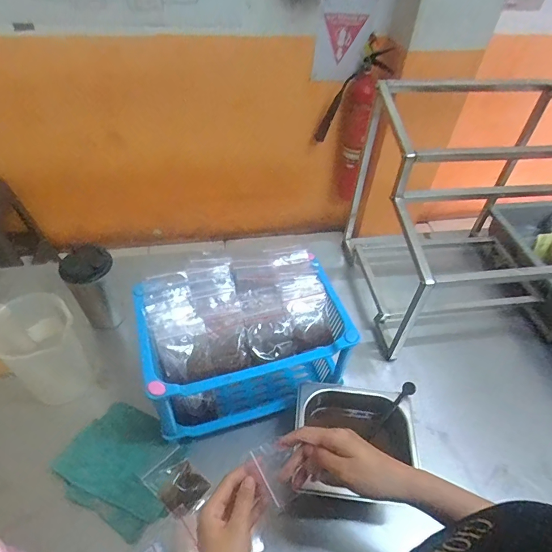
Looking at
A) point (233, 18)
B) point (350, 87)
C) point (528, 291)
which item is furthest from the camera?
point (350, 87)

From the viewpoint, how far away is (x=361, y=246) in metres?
0.980

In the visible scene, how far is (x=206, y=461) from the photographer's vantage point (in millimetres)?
638

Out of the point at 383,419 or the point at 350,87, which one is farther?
the point at 350,87

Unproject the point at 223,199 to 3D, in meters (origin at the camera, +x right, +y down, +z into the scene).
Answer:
(-0.300, -0.435, 2.258)

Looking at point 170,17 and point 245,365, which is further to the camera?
point 170,17

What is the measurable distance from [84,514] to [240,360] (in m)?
0.309

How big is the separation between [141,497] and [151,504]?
0.058 feet

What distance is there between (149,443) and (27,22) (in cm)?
161.6

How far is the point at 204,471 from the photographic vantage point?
633 millimetres

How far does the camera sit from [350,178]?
164.3 centimetres

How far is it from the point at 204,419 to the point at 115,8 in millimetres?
1532

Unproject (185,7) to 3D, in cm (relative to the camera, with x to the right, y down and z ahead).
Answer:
(-35.3, -104.9, 156.0)

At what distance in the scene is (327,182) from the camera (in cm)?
175.3

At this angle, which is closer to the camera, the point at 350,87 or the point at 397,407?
the point at 397,407

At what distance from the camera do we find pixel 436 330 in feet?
2.866

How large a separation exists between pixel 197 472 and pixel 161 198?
181.0 centimetres

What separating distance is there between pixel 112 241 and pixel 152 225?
337 mm

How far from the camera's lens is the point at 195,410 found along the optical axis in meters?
0.641

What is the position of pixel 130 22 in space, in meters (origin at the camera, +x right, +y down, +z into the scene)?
(-0.545, -0.949, 1.497)

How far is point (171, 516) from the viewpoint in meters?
0.583

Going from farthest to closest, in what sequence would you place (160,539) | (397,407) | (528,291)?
(528,291)
(397,407)
(160,539)

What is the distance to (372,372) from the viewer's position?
78.0cm
